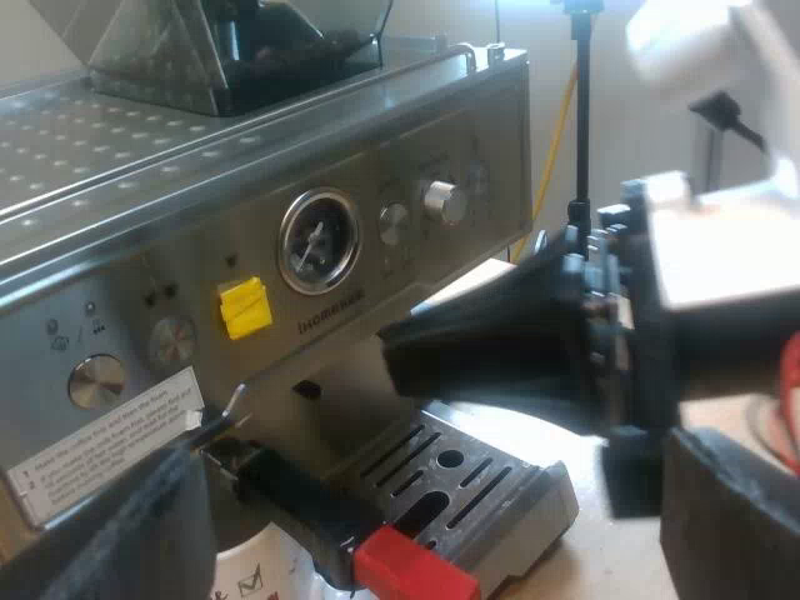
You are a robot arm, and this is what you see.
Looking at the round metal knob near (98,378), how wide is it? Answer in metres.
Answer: Approx. 0.017m
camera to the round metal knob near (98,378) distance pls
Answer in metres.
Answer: Approx. 0.248m
